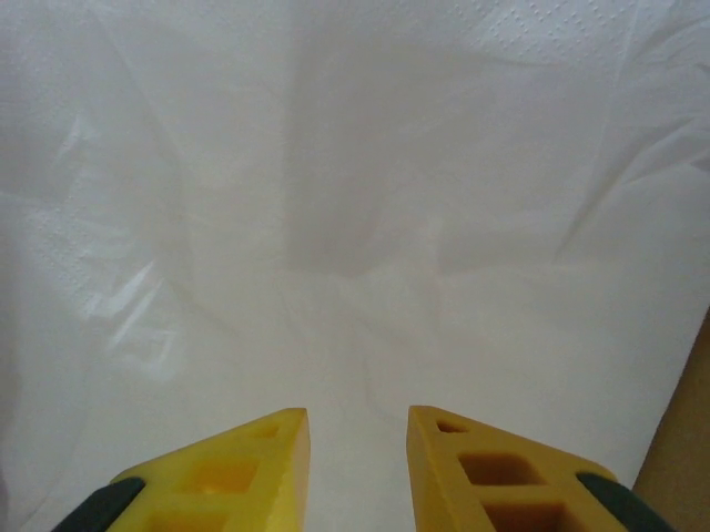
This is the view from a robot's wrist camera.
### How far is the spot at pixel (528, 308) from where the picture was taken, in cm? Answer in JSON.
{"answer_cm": 11}

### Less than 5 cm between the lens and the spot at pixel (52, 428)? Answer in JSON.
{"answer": false}

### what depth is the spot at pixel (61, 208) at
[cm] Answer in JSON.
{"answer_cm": 10}

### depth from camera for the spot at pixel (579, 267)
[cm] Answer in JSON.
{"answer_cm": 10}

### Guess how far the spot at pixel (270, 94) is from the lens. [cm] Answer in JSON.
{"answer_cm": 10}

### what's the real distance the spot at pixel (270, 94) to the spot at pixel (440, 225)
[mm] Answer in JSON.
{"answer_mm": 49}

